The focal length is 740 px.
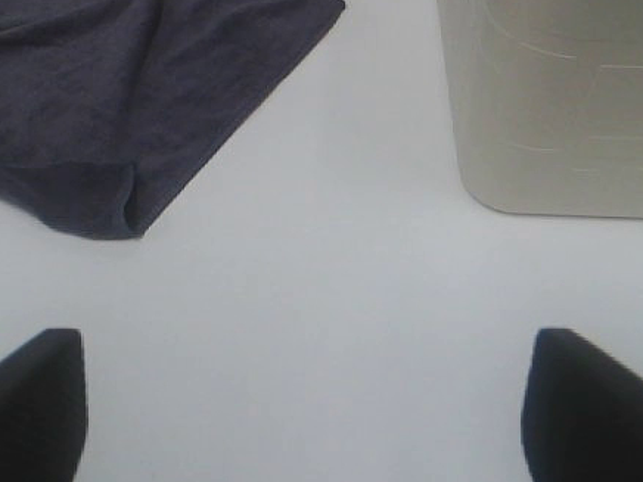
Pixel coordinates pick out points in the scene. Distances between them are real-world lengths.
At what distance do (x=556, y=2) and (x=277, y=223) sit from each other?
0.20 metres

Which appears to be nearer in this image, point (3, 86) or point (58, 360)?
point (58, 360)

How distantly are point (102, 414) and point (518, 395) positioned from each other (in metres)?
0.21

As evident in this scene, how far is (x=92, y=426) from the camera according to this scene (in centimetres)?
36.6

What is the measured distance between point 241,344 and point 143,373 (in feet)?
0.17

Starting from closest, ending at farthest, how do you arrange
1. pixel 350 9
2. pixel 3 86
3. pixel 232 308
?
pixel 232 308
pixel 3 86
pixel 350 9

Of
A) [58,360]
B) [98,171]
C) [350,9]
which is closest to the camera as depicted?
[58,360]

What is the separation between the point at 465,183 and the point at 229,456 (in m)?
0.22

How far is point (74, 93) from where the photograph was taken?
505 mm

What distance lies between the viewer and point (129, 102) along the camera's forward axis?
50.2 cm

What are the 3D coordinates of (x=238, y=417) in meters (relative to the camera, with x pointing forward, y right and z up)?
(0.370, -0.041, -0.087)

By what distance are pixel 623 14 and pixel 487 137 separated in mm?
109

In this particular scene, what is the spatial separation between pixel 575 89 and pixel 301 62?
0.754 feet

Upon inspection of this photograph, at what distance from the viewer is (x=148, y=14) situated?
55.6 cm

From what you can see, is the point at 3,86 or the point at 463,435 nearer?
the point at 463,435

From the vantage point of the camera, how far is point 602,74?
0.35 metres

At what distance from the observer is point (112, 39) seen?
0.54 metres

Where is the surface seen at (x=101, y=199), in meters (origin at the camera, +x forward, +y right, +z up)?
(0.444, -0.133, 0.025)

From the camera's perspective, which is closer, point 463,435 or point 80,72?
point 463,435

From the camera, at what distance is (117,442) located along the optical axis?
0.36m

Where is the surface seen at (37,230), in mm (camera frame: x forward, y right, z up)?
(435, -168, 6)

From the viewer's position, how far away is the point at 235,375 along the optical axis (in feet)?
1.26

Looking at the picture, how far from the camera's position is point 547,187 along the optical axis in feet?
1.39
